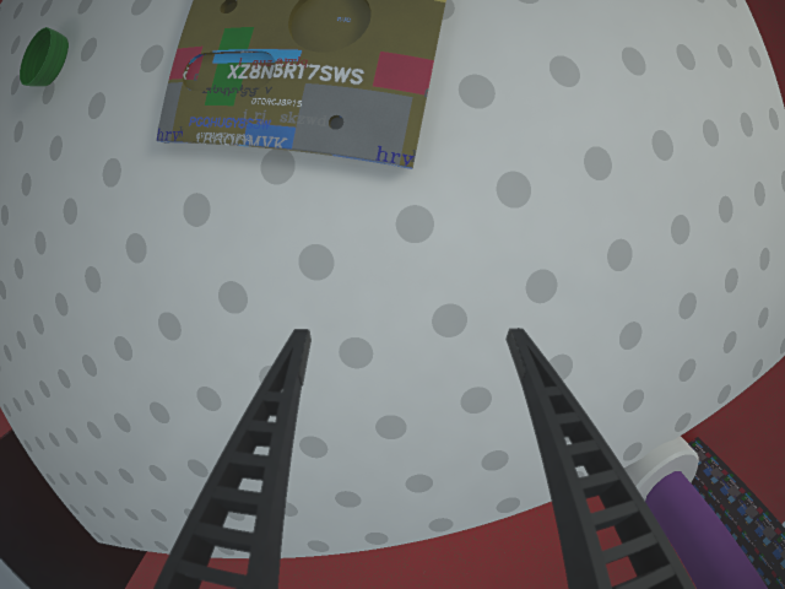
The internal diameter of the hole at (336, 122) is 0.3 in.
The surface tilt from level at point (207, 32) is 0°.
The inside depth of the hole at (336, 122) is 0.2 in.
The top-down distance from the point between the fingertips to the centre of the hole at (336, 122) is 3.6 in.
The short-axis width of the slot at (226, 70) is 1.0 in.
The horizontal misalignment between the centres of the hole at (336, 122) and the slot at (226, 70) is 3.0 in.
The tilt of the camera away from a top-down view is 15°.
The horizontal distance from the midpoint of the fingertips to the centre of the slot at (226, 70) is 6.3 in.
